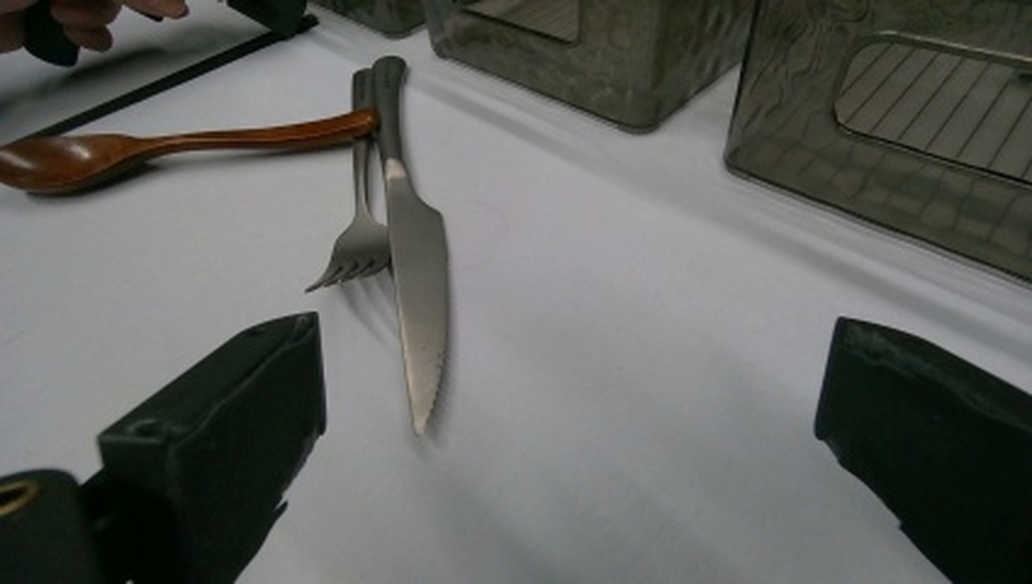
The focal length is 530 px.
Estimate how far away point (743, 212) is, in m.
0.192
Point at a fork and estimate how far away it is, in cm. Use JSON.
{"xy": [359, 256], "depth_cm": 19.5}
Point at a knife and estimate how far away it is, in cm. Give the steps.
Pixel: (414, 217)
Edge pixels: (390, 247), (443, 241)
Span in pixels = √((443 − 390)² + (247 − 241)²) = 53 px
Real span ≈ 1.9 cm
Depth = focal length × real span / span in pixels = 530 × 1.9 / 53 = 19.0 cm
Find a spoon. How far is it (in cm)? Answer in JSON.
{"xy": [52, 164], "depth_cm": 23.6}
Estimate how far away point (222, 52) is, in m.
0.337
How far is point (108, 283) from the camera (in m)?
0.204
